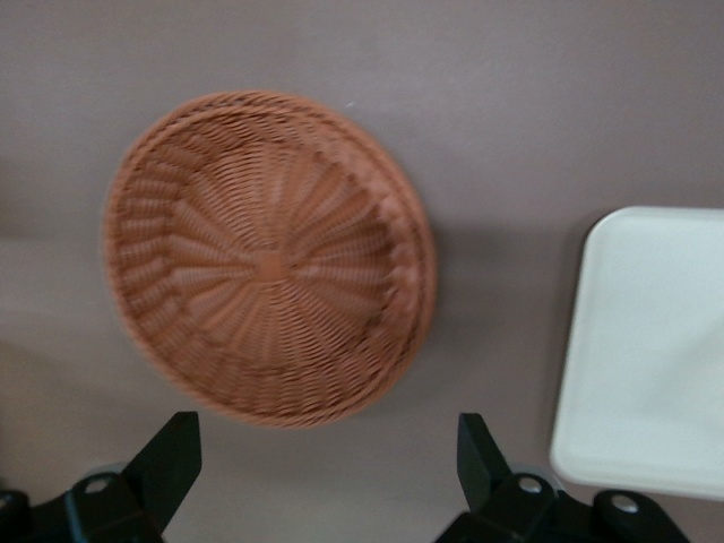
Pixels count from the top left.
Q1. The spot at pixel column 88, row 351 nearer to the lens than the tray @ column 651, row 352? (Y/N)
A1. N

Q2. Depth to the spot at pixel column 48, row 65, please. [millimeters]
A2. The camera is 400 millimeters from the spot at pixel column 48, row 65.

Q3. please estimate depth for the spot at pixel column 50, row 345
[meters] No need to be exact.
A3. The spot at pixel column 50, row 345 sits about 0.49 meters away.

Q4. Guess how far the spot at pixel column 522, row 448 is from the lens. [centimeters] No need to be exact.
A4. 43 centimeters from the camera.

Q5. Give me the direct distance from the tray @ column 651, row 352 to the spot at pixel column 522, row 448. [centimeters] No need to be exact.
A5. Somewhere around 15 centimeters.

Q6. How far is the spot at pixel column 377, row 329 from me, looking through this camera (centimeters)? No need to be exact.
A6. I'd say 40 centimeters.

